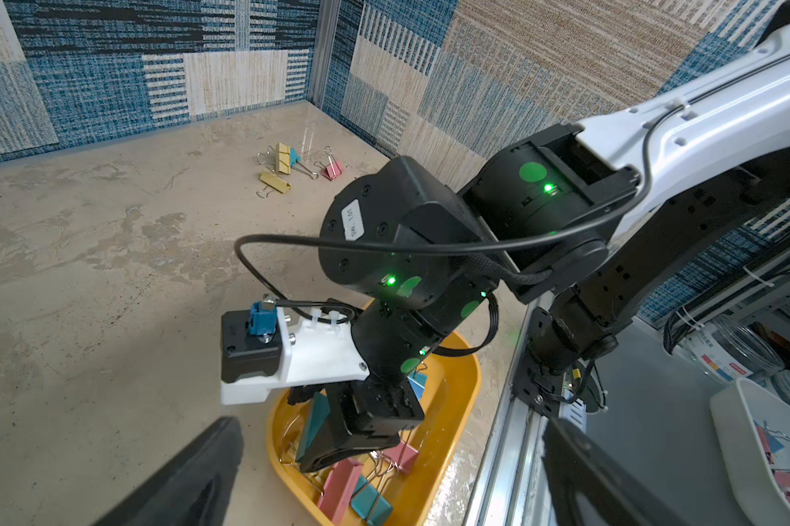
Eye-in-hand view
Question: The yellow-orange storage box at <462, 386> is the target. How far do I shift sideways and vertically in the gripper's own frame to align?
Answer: Right: 85 mm, down: 232 mm

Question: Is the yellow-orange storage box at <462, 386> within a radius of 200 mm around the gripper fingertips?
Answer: Nope

